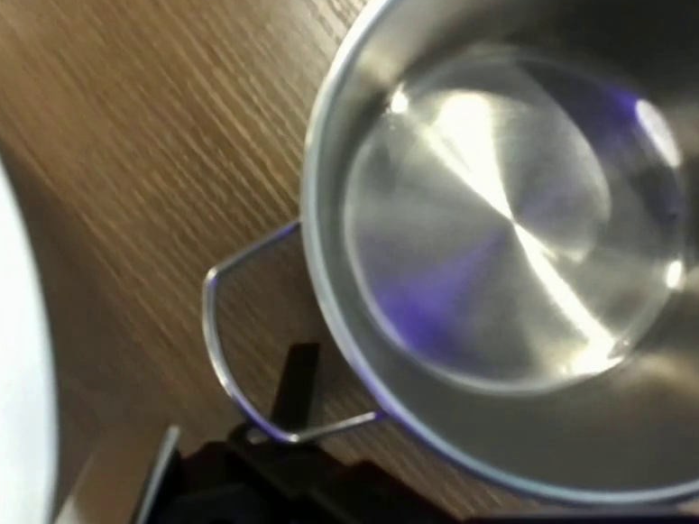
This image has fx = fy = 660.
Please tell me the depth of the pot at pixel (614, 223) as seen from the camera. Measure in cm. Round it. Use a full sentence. From the viewpoint of this photo, the pot at pixel (614, 223) is 16 centimeters away.
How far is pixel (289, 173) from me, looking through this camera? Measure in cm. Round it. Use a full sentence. Pixel (289, 173) sits 17 centimeters from the camera.
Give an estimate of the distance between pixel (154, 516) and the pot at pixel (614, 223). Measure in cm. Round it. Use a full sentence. From pixel (154, 516) to the pot at pixel (614, 223) it is 12 centimeters.
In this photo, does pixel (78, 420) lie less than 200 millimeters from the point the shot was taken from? yes
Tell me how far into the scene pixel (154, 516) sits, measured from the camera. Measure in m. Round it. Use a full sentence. Along the camera's viewing axis, pixel (154, 516) is 0.10 meters out.
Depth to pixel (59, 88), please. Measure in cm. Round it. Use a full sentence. In camera coordinates, pixel (59, 88) has a depth of 17 centimeters.
